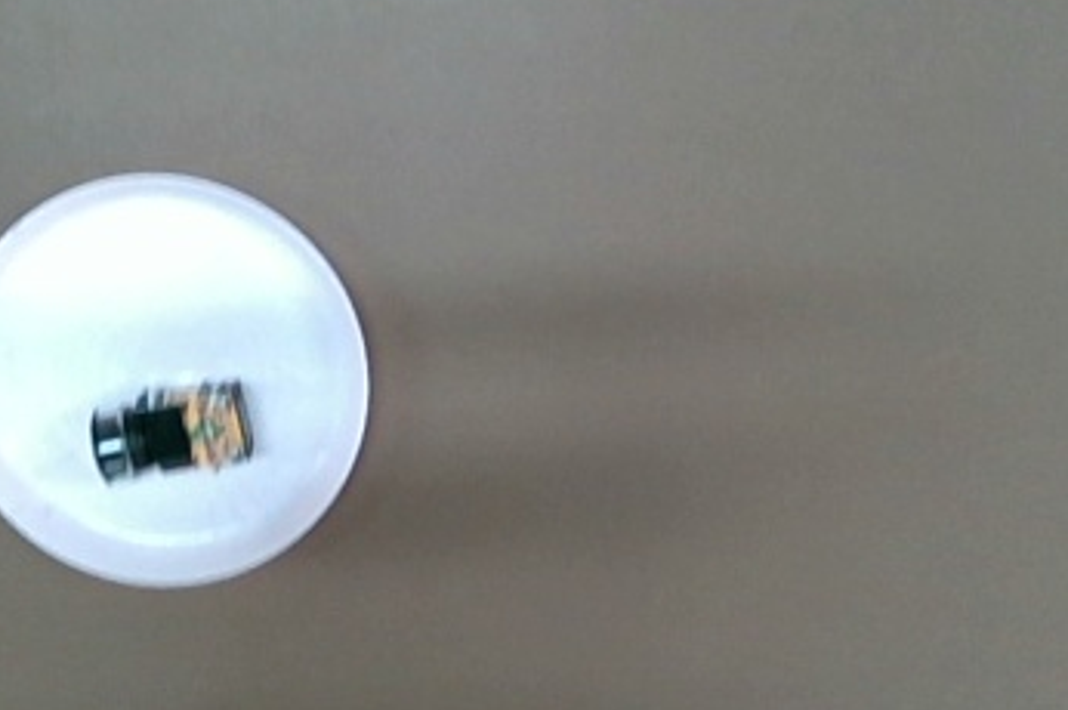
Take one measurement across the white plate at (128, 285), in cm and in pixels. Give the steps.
Actual size ≈ 18.6 cm
Edge pixels: (158, 177), (158, 584)
Size in pixels = 584 - 177 = 407 px
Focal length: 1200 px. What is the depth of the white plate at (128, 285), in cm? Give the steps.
Depth = focal length × actual size / size in pixels = 1200 × 18.6 / 407 = 54.8 cm
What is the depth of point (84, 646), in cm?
56.9
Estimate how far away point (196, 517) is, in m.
0.553
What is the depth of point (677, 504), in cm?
56.5
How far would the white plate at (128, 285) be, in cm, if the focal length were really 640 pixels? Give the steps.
Depth = focal length × actual size / size in pixels = 640 × 18.6 / 407 = 29.2 cm
